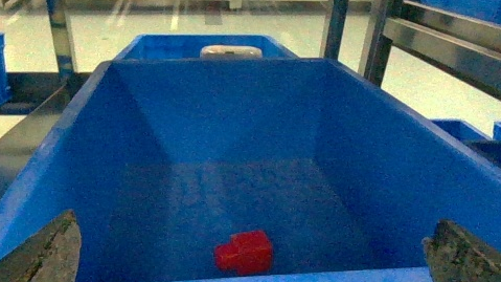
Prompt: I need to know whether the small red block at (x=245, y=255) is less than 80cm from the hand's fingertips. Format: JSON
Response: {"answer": true}

